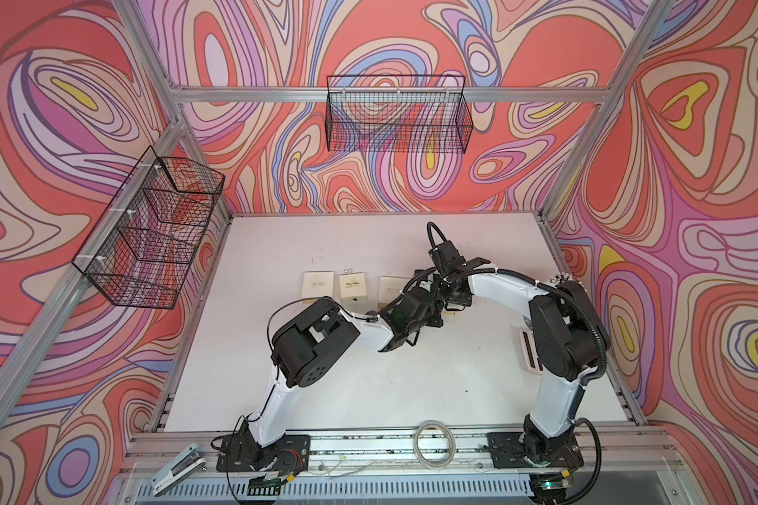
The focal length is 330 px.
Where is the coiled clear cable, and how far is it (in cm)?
(453, 442), 74.1 cm
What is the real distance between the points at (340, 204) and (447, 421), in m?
0.779
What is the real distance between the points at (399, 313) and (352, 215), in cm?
57.9
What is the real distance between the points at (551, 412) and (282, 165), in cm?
97.8
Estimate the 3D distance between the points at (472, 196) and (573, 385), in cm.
78.5
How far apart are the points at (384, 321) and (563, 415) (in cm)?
36.9
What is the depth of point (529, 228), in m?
1.198
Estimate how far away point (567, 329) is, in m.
0.508
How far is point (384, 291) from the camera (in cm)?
98.2
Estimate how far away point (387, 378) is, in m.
0.857
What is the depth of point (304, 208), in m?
1.240
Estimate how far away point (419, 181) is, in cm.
116.8
